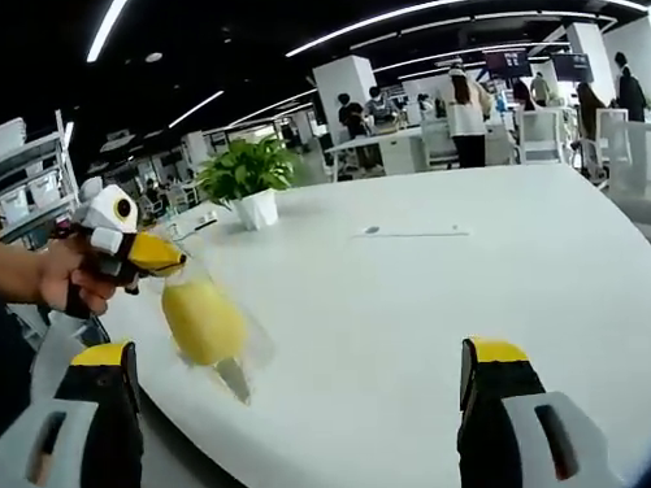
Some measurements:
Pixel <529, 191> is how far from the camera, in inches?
24.6
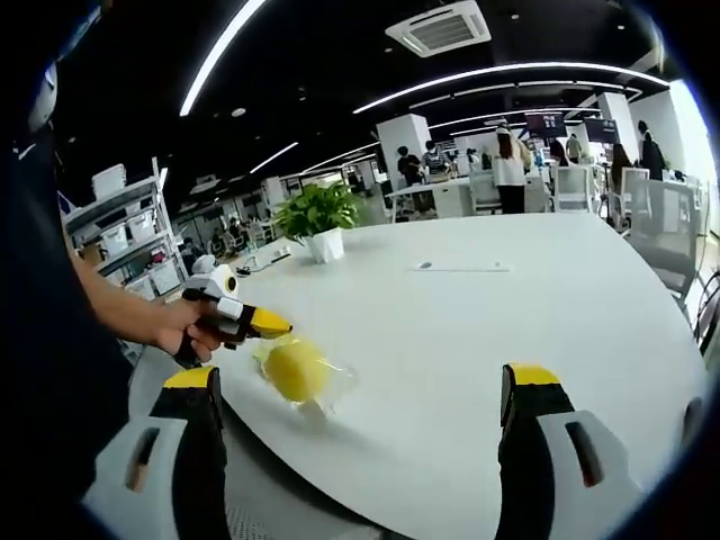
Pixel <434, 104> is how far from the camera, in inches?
181.1
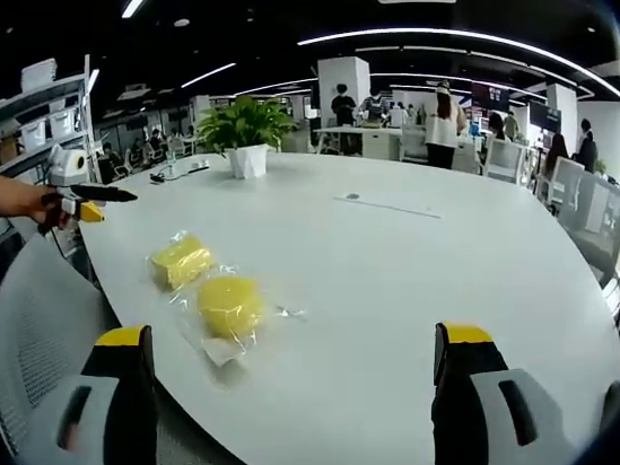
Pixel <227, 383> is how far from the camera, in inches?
7.6
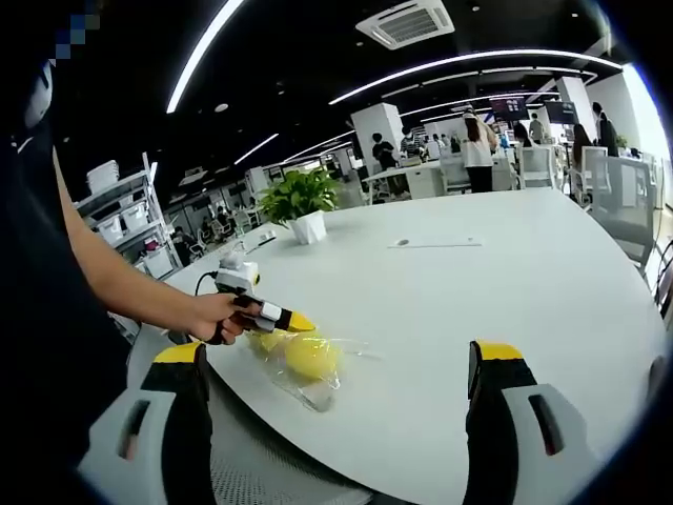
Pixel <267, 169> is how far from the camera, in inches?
217.2
